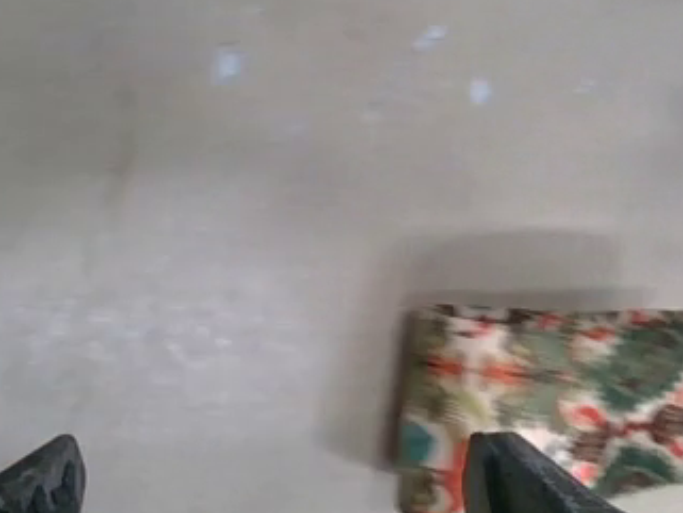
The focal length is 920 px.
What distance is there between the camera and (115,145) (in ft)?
0.64

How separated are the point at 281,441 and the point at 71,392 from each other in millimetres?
59

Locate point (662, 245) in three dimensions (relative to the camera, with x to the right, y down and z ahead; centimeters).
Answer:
(10.3, -0.3, 29.4)

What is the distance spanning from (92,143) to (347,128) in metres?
0.06

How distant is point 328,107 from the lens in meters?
0.22

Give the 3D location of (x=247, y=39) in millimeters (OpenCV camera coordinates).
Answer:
(-21, -48, 205)

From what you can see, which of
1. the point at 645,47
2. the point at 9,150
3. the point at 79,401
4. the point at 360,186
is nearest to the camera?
the point at 9,150

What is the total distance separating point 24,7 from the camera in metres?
0.18

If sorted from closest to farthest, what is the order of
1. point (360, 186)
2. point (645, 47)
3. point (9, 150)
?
point (9, 150), point (360, 186), point (645, 47)

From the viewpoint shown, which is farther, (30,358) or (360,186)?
(360,186)

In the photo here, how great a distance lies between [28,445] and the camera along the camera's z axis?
8.03 inches

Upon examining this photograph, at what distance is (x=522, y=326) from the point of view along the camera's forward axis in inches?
8.82

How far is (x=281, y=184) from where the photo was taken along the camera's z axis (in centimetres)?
21.8

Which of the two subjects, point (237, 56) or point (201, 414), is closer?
point (237, 56)

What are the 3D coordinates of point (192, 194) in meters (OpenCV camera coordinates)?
(-0.034, -0.014, 0.208)

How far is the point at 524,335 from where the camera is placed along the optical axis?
0.730 feet

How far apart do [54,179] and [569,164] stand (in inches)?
5.70

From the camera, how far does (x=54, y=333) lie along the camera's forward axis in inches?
7.87

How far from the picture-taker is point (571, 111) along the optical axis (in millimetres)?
259

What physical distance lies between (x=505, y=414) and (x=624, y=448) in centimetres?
4.5

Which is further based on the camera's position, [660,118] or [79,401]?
[660,118]

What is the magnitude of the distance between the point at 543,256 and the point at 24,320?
147 millimetres

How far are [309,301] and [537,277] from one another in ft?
0.25
